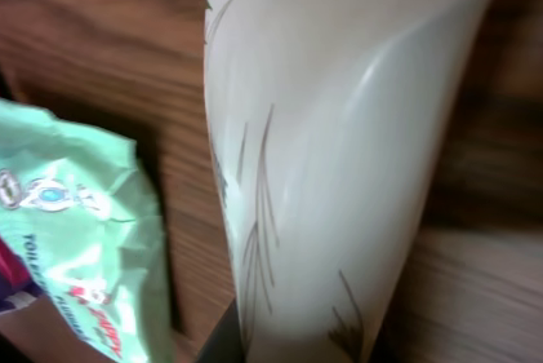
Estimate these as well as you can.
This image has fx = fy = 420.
- offset to the packet at [66, 202], gripper frame: Left 8 cm; up 0 cm; forward 5 cm
